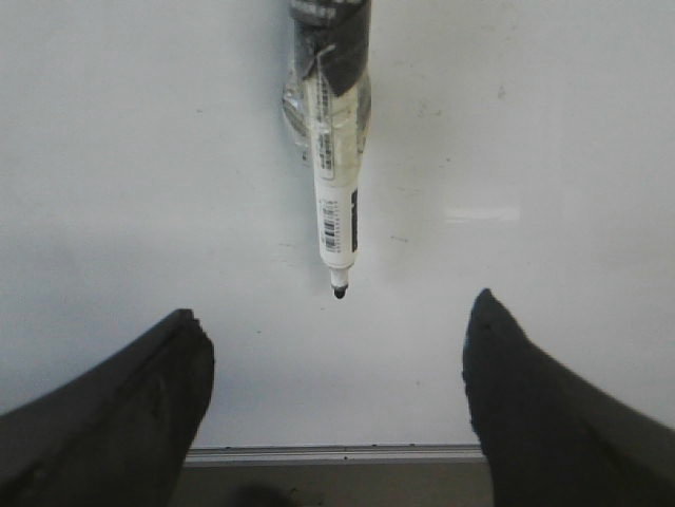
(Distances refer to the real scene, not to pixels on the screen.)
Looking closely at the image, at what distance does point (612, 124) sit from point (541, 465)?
146mm

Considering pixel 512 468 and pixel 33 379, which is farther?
pixel 33 379

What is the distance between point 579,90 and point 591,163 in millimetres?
32

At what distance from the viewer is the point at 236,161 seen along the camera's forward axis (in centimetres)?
19.3

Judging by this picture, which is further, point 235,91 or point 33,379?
point 33,379

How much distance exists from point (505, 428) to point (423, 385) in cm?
19.2

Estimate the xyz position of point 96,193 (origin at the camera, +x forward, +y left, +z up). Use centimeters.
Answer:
(20.0, 9.3, 1.4)

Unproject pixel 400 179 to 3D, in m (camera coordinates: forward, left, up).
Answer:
(0.200, -0.024, 0.020)

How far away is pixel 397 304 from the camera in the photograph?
243mm

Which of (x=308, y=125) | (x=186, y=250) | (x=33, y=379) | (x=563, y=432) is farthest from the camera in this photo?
(x=33, y=379)

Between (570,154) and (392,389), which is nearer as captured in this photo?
(570,154)

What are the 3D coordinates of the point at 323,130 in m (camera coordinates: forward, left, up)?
(0.161, 0.005, 0.031)

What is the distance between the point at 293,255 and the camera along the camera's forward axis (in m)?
0.222

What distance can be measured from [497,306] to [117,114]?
14.2 cm

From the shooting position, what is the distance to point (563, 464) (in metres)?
0.077

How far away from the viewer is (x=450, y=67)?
0.174m

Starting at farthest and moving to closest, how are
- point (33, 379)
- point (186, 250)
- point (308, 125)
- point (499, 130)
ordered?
point (33, 379)
point (186, 250)
point (499, 130)
point (308, 125)

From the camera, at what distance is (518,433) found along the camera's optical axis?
9.1cm

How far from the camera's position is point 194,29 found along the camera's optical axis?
16.5 cm

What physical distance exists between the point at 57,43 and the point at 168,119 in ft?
0.130

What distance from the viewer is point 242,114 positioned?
0.182 meters

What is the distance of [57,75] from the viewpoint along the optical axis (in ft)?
0.564
